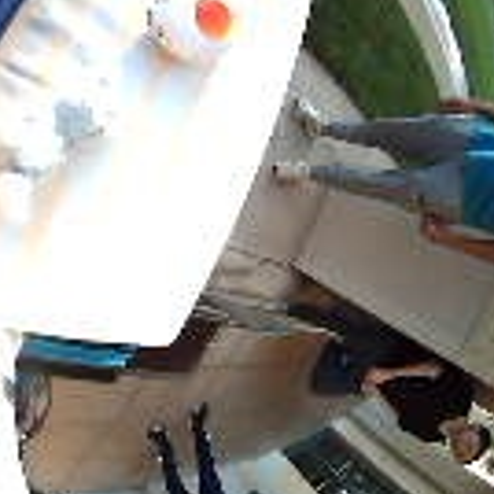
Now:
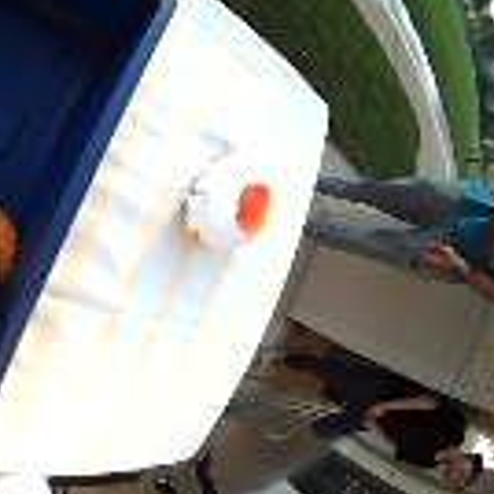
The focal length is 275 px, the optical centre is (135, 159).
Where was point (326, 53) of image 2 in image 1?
[343, 5]
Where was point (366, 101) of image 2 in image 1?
[386, 63]
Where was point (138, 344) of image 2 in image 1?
[108, 154]
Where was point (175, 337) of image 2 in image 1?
[147, 158]
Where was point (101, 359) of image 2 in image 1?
[71, 161]
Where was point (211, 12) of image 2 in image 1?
out of view
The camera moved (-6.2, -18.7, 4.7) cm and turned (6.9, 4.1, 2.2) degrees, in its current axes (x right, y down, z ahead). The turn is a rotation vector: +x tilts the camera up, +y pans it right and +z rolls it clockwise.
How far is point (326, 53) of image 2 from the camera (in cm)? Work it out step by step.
Same point in image 1: (343, 5)
Lens distortion: too large to triangulate
Estimated depth ≈ 160.7 cm
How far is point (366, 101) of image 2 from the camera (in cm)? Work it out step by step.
Same point in image 1: (386, 63)
Lens distortion: too large to triangulate
Estimated depth ≈ 187.5 cm
